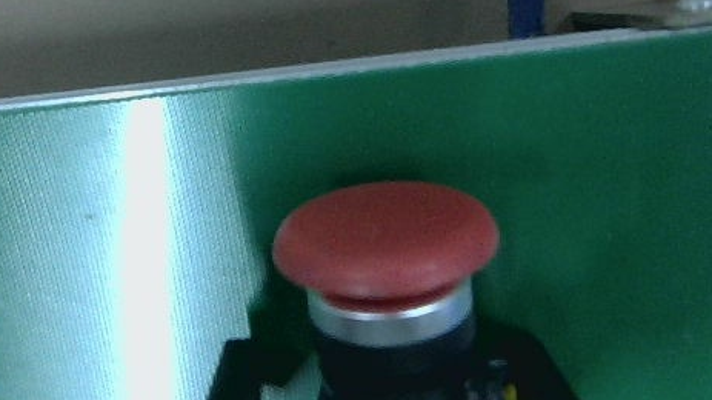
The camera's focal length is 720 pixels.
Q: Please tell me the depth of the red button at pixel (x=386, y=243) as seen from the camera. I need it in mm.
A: around 124 mm
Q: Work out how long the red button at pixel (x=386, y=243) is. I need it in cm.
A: around 4.0 cm
